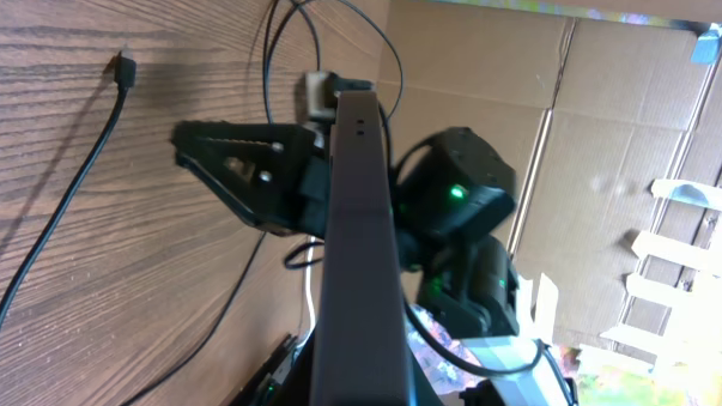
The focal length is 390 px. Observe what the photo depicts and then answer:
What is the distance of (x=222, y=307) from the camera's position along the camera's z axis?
0.492 meters

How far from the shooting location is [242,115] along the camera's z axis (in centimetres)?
44.4

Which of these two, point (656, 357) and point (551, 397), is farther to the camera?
point (656, 357)

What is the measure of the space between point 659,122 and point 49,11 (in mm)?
1095

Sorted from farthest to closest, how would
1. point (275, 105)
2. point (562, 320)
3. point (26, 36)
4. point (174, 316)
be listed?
1. point (562, 320)
2. point (275, 105)
3. point (174, 316)
4. point (26, 36)

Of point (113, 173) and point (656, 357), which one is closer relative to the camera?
point (113, 173)

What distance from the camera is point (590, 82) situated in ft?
2.966

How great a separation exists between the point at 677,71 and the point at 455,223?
922mm

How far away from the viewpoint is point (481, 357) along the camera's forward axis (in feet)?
1.143

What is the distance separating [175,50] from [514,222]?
0.904m

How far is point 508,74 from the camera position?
949mm

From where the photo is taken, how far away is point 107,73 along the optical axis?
0.269 m

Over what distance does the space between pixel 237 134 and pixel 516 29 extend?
894 millimetres

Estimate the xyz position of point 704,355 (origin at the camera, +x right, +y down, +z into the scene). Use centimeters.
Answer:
(85.7, 37.9, 95.9)

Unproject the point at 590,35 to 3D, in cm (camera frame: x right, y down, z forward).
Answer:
(53.2, -38.8, 88.5)

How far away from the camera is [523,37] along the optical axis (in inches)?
36.39

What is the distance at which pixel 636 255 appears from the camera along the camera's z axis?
3.122 feet

